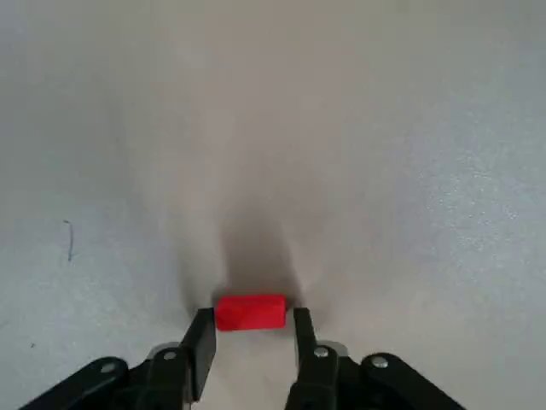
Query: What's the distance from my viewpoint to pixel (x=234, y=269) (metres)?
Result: 0.157 metres
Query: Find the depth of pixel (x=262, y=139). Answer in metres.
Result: 0.145 metres
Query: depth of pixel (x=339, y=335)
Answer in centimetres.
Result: 16.1 centimetres
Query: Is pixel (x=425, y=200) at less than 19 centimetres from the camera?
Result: Yes
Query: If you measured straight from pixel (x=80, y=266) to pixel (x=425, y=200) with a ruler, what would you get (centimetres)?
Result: 16.5 centimetres
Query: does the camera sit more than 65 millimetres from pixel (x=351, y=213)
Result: Yes
